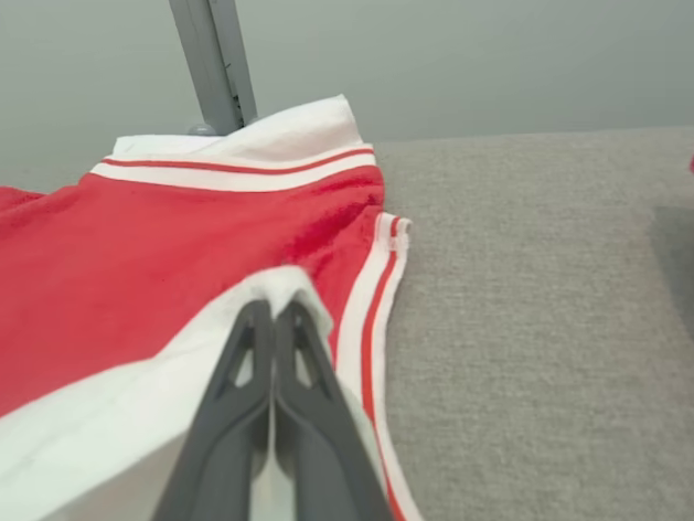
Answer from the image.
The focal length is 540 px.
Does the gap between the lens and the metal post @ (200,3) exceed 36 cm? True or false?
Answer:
True
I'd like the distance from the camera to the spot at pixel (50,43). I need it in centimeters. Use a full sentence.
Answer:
The estimated depth of the spot at pixel (50,43) from the camera is 55.8 cm.
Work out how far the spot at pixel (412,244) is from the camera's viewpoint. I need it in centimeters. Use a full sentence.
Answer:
The range from the camera to the spot at pixel (412,244) is 22.9 cm.
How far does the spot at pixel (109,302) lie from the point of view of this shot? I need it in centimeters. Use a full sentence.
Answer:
The distance between the lens and the spot at pixel (109,302) is 20.6 cm.
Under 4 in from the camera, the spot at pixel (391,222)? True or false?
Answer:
False
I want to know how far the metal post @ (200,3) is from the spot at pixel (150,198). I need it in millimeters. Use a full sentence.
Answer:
Measured point to point, the metal post @ (200,3) and the spot at pixel (150,198) are 356 mm apart.
